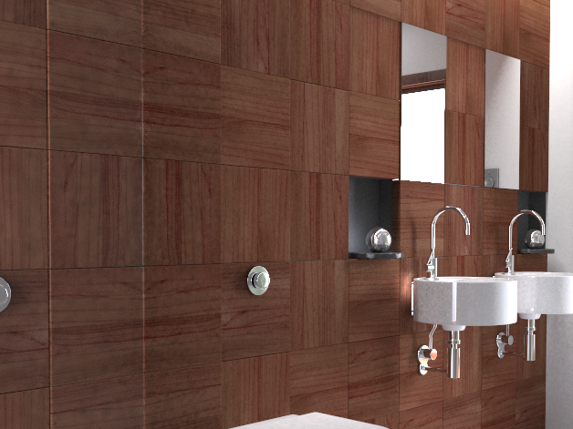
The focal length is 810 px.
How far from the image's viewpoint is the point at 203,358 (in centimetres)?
219

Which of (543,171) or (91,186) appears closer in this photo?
(543,171)

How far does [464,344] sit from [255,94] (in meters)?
0.85

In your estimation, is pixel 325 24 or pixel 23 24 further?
pixel 23 24

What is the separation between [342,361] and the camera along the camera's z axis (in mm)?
1834

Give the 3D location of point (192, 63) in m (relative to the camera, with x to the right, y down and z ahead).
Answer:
(-0.25, -0.41, 2.24)

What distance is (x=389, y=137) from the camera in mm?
1752

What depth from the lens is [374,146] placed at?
1781 millimetres

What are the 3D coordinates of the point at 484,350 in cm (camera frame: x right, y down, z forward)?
(39, 27, 157)

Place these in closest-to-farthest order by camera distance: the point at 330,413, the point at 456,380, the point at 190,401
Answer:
the point at 456,380
the point at 330,413
the point at 190,401

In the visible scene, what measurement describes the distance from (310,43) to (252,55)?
0.20m

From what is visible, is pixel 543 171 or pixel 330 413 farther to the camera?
pixel 330 413

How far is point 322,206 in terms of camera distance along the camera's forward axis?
6.20 feet

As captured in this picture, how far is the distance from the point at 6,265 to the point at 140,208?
43 centimetres

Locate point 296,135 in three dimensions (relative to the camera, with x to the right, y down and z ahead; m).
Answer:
(0.03, -0.19, 1.95)

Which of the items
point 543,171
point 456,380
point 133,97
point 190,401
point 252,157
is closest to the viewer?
point 543,171

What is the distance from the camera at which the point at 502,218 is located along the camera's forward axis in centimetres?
155

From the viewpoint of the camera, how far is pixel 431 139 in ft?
5.49

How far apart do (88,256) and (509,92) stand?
1.27 m

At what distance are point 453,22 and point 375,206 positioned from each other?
1.37 feet

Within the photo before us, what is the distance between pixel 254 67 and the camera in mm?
2066

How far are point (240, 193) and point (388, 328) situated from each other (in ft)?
1.89

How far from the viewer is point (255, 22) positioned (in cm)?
207
